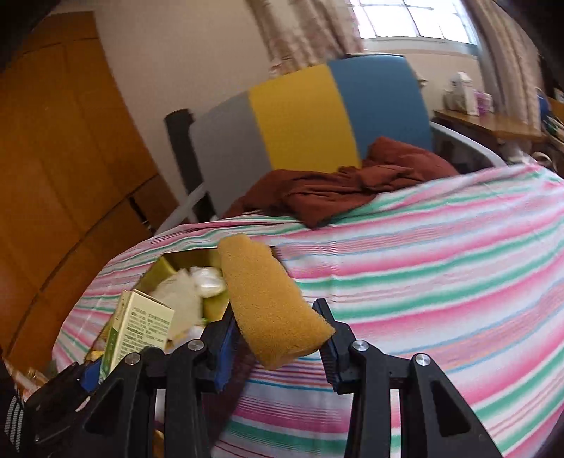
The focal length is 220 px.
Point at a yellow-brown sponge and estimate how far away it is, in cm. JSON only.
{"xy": [281, 328], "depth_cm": 7.9}
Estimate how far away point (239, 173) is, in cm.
97.8
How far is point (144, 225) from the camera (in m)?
1.187
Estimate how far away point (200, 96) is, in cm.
100.1
